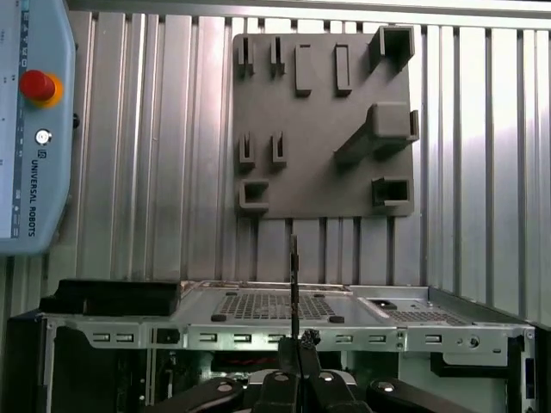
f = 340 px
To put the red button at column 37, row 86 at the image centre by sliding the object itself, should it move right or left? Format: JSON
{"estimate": "right"}

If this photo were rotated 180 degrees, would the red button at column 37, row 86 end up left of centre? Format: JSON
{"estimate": "no"}

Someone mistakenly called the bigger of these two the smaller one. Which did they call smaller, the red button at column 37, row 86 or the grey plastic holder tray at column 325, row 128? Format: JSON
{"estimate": "the grey plastic holder tray"}

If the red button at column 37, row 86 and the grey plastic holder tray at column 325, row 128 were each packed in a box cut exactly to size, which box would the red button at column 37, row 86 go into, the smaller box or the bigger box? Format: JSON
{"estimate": "the smaller box"}

